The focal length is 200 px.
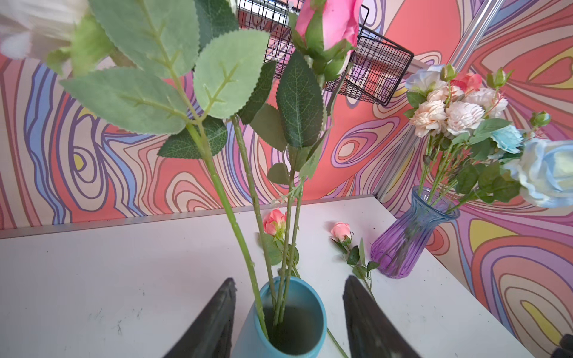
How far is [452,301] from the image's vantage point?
1.706 ft

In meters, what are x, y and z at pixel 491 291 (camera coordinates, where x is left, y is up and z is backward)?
(-0.579, -0.310, -0.571)

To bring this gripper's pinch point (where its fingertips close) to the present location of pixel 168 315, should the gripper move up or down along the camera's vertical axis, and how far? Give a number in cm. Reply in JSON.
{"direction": "down", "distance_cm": 17.3}

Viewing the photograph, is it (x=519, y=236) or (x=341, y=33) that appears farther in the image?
(x=519, y=236)

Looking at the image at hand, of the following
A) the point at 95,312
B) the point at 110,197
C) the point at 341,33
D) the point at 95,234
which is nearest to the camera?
the point at 341,33

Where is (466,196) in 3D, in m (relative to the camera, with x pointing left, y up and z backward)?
(-0.332, -0.036, -0.373)

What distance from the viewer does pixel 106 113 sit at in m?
0.114

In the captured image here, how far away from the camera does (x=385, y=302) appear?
1.543 ft

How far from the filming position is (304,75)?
0.154 metres

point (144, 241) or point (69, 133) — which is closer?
point (69, 133)

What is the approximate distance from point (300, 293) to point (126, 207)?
475mm

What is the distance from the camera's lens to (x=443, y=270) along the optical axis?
1.970 ft

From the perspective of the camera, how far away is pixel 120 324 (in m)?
0.318

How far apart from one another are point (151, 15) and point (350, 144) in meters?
0.638

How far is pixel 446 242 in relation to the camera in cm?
66.9

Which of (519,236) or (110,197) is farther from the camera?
(519,236)

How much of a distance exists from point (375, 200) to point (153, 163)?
0.765 metres

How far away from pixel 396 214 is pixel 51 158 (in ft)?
3.324

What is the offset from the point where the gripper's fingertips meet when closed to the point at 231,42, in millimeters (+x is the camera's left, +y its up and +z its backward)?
(32, 123, -21)

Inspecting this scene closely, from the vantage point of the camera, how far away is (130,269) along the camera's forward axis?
1.263ft

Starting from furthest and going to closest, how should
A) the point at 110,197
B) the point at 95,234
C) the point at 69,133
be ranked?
the point at 110,197 → the point at 95,234 → the point at 69,133

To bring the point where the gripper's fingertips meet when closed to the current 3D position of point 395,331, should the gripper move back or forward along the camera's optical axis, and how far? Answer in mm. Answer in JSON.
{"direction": "back", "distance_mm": 34}

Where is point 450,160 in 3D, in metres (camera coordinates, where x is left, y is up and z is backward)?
(-0.345, 0.031, -0.427)

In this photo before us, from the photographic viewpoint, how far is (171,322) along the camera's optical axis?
0.338m

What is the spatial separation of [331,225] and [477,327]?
40.1 cm

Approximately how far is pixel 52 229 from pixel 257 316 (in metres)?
0.520

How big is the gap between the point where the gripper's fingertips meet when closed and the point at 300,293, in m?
0.142
